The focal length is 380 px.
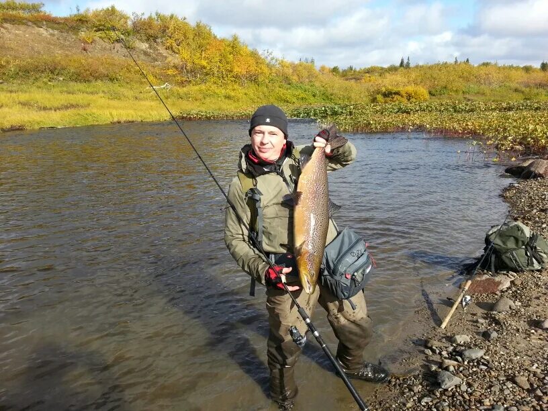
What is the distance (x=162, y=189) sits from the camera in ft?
39.6

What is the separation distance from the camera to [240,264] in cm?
317

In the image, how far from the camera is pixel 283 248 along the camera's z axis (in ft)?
10.4

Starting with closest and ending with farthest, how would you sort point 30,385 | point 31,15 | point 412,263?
1. point 30,385
2. point 412,263
3. point 31,15

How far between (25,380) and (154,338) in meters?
1.39

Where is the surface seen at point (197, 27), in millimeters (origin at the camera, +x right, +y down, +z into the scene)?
(-13989, -32600, 70375)

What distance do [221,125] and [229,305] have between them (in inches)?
1134

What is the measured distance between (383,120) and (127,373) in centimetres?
2676

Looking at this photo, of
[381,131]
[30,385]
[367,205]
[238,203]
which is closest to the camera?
[238,203]

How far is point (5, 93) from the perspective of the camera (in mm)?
35594

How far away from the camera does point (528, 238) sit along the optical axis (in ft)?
18.0

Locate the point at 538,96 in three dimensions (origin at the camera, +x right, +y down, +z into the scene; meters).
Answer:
(35.32, -14.59, 51.25)

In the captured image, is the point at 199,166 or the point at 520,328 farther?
the point at 199,166

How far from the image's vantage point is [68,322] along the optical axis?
514 centimetres

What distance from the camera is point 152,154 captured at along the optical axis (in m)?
18.2

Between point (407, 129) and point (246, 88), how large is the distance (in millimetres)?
34989

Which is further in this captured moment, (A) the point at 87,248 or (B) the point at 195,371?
(A) the point at 87,248

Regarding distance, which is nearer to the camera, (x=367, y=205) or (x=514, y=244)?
(x=514, y=244)

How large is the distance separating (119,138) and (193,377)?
73.2 ft

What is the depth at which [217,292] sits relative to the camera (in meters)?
5.98

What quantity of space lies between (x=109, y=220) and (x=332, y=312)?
724 cm

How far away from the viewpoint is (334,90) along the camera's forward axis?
199 feet

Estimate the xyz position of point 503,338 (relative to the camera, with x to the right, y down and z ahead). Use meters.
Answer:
(2.46, 1.42, 4.12)
